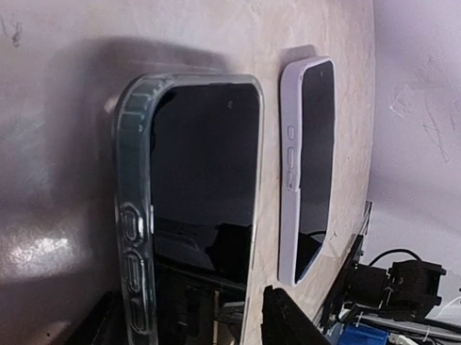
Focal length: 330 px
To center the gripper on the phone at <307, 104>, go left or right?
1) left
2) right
2
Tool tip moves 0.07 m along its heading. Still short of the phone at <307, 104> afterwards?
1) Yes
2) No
1
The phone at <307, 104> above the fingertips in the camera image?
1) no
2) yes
2
